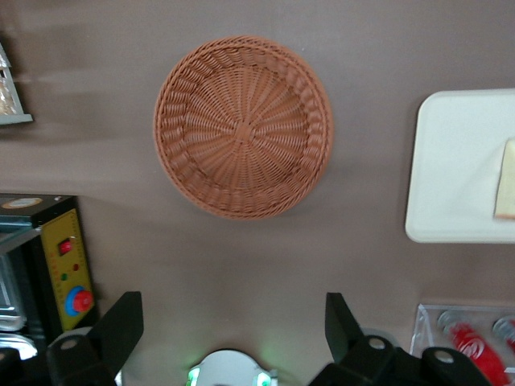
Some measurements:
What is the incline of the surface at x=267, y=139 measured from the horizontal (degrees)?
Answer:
approx. 3 deg
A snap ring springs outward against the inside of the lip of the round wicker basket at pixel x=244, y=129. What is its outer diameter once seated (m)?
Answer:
approx. 0.274 m
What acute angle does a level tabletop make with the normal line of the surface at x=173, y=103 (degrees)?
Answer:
approx. 32 deg
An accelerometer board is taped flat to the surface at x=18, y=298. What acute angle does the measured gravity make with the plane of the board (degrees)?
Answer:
approx. 70 deg
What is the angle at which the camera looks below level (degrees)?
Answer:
approx. 72 deg
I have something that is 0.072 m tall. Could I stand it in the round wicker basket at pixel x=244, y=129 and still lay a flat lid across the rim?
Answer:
no
